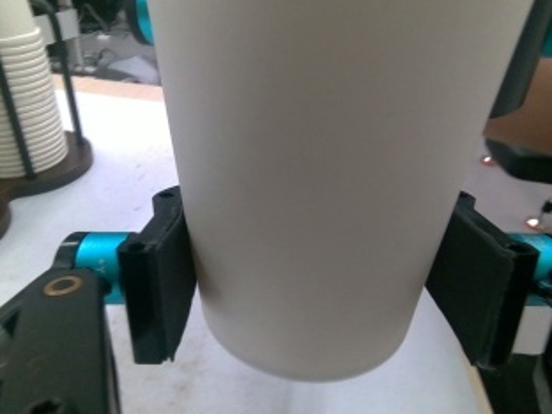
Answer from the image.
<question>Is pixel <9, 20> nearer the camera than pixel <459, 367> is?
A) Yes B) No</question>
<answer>B</answer>
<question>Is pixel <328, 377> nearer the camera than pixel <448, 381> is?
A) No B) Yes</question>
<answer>B</answer>
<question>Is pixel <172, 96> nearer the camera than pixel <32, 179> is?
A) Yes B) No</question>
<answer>A</answer>
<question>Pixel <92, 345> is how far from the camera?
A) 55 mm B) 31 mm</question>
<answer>A</answer>
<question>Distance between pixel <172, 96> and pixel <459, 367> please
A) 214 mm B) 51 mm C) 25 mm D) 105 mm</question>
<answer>A</answer>
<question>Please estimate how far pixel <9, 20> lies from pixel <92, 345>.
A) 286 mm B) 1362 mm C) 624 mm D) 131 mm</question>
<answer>A</answer>
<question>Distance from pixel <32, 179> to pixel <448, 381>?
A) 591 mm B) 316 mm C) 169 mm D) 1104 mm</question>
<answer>B</answer>
